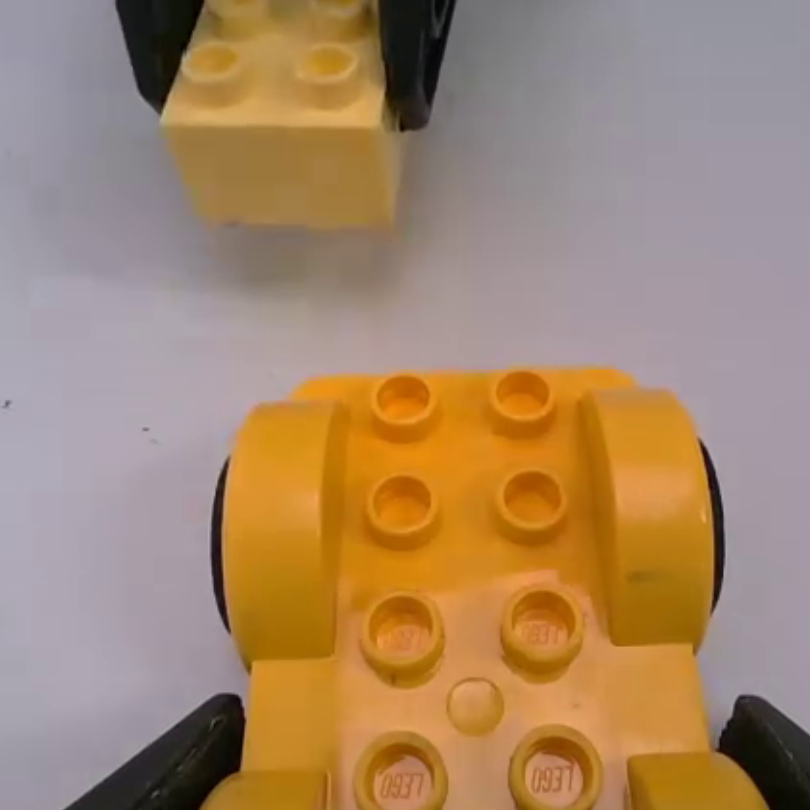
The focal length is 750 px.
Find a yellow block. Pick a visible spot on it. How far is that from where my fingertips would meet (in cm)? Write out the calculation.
Where the fingertips would meet: pixel (482, 741), depth ≈ 9.5 cm
Yellow block: pixel (279, 133), depth ≈ 10.8 cm
Ahead = object depth − fingertip depth = 10.8 − 9.5 = 1.3 cm
Right of the fingertips ≈ -2.9 cm
Down from the fingertips ≈ -8.3 cm
Total distance = √(ahead² + right² + down²) = √(1.3² + (-2.9)² + (-8.3)²) = 8.9 cm
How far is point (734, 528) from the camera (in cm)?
11.8
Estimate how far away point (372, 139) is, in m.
0.11
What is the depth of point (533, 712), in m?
0.08
